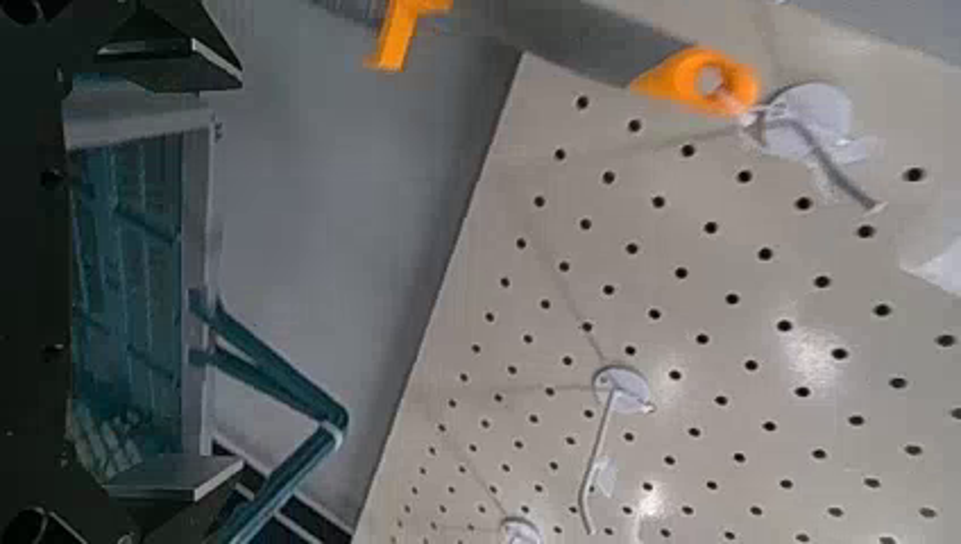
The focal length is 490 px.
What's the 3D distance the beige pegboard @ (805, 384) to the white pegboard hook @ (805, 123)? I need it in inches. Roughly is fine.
Straight line: 5 inches.
